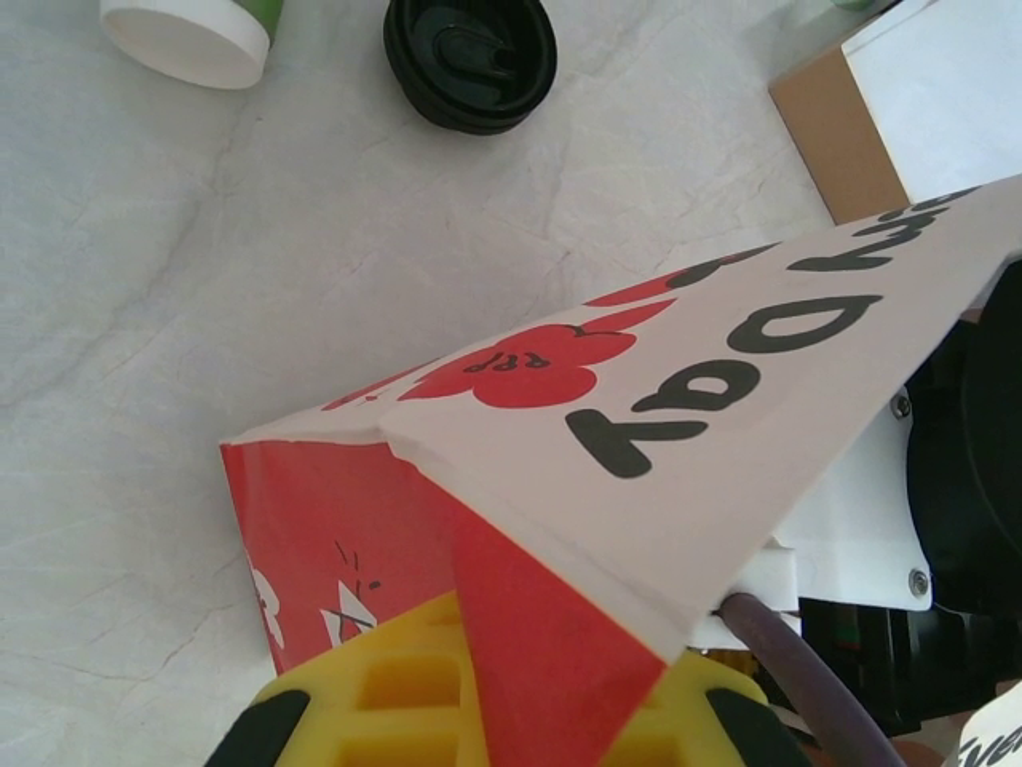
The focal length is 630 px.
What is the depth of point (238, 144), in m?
0.295
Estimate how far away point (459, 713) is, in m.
0.061
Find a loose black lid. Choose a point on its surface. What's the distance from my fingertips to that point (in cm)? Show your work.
Where the fingertips would meet: at (507, 622), depth ≈ 9.3 cm
Loose black lid: at (468, 61), depth ≈ 33.0 cm
Forward = object depth - fingertip depth = 33.0 - 9.3 = 23.7 cm
Right of the fingertips ≈ -1.8 cm
Down from the fingertips ≈ -20.6 cm
Distance = sqrt(forward^2 + right^2 + down^2) = sqrt(23.7^2 + (-1.8)^2 + (-20.6)^2) = 31.5 cm
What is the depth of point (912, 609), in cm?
13.8
